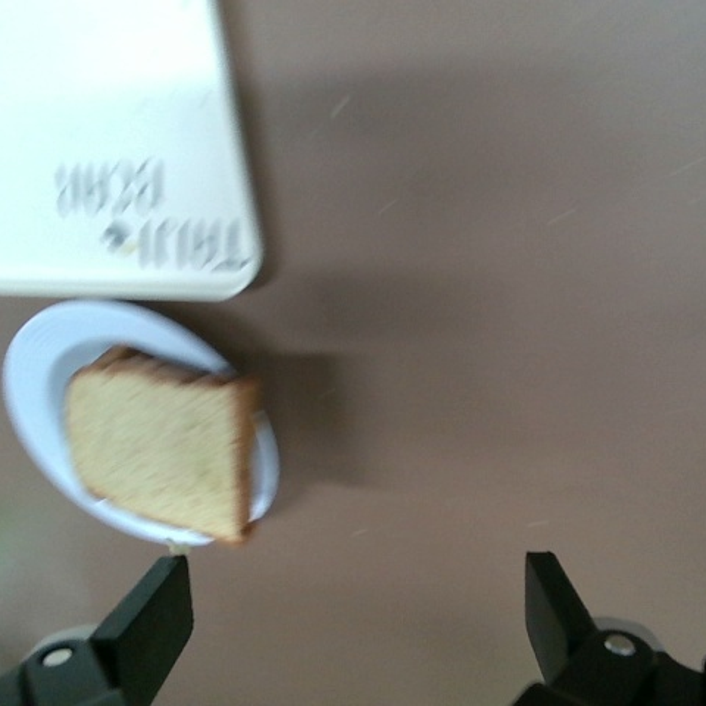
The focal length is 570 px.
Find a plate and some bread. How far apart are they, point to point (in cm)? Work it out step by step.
Plate: at (65, 337), depth ~ 40.3 cm
Bread: at (161, 433), depth ~ 38.3 cm
Offset across the image ~ 10.1 cm
Depth offset = 40.3 - 38.3 = 2.0 cm
Straight-line distance = sqrt(offset across the image**2 + depth offset**2) = sqrt(10.1**2 + 2.0**2) = 10.3 cm
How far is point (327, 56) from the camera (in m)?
0.301
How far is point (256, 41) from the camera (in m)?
0.306
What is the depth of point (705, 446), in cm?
36.0
